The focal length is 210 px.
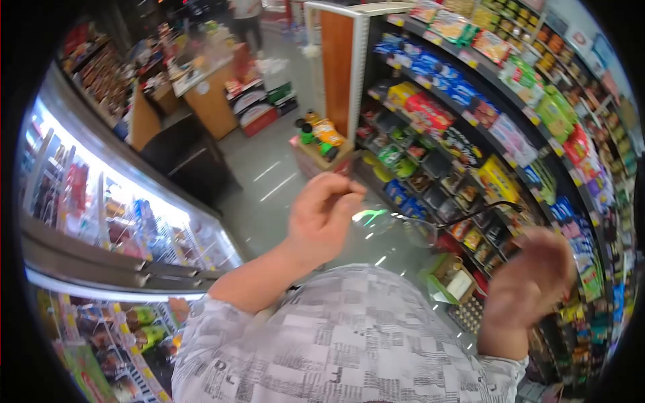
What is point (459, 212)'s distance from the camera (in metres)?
1.093

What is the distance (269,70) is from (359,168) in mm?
1272

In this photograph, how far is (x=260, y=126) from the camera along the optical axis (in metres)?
2.045

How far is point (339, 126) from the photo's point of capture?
1365mm

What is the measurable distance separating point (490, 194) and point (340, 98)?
95.2cm

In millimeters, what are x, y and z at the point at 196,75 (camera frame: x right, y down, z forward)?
(-1265, -1158, 1270)

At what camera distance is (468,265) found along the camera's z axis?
3.823 ft

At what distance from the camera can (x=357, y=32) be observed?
627 mm

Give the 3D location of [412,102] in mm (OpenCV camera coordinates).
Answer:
(353, -474, 842)

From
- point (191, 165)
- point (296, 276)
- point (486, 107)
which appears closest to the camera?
point (296, 276)

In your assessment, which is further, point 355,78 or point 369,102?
point 369,102

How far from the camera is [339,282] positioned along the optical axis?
1.236ft

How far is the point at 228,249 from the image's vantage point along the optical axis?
1.287 metres

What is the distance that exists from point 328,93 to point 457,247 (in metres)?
1.371

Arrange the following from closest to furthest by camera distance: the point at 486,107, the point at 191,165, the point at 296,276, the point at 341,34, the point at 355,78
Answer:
the point at 296,276, the point at 486,107, the point at 341,34, the point at 355,78, the point at 191,165

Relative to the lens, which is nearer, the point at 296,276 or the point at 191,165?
the point at 296,276

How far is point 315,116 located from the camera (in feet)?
4.540

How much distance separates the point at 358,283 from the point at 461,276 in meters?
1.249

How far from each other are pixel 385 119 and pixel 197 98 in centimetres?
165.3

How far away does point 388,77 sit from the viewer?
106.7 centimetres

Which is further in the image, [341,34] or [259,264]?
[341,34]

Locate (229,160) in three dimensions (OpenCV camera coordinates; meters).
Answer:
(-1.237, -0.495, 2.110)

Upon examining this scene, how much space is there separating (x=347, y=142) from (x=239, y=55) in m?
1.288
